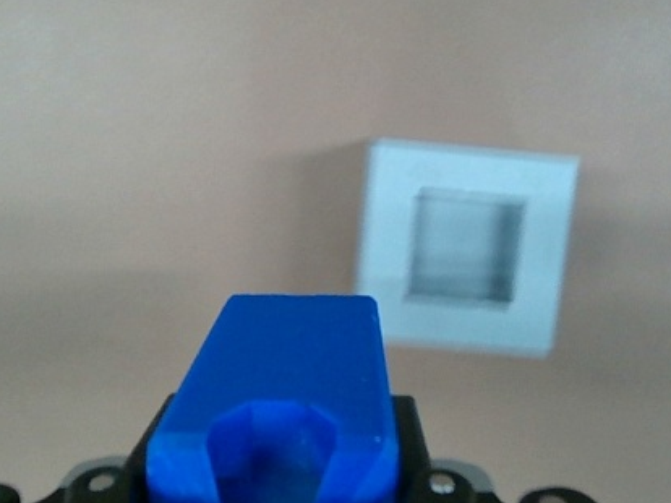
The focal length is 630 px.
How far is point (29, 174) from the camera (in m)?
0.35
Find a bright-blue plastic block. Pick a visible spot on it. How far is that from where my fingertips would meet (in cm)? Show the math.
Where the fingertips would meet: at (298, 413), depth: about 15.5 cm
Bright-blue plastic block: at (274, 445), depth: about 12.6 cm
Ahead = object depth - fingertip depth = 12.6 - 15.5 = -2.9 cm
Right of the fingertips: about -0.3 cm
Down from the fingertips: about -0.3 cm
Total distance = sqrt(ahead^2 + right^2 + down^2) = sqrt((-2.9)^2 + (-0.3)^2 + (-0.3)^2) = 2.9 cm
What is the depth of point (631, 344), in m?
0.37
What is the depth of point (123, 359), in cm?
36.5
